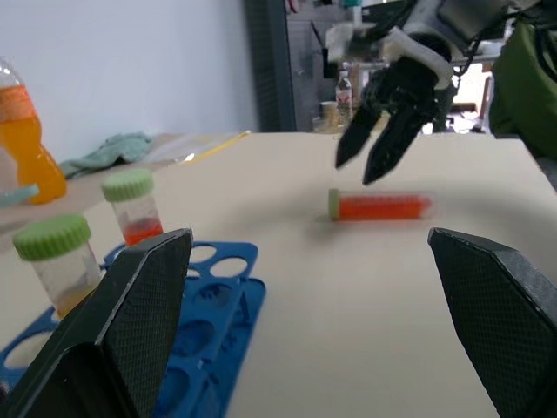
hey which is further back, the spot at (541, 15) or the spot at (193, 393)
spot at (541, 15)
Depth estimate for the spot at (185, 344), please. (Unit: cm) Number only.
20.0
What's the camera's distance to the spot at (362, 105) (cm)? Number only.
35.8
Camera distance of the spot at (328, 238) (cm)? Number only.
36.1
distance the spot at (193, 393) and the spot at (362, 105)
(Unit: cm) Number only.
30.5
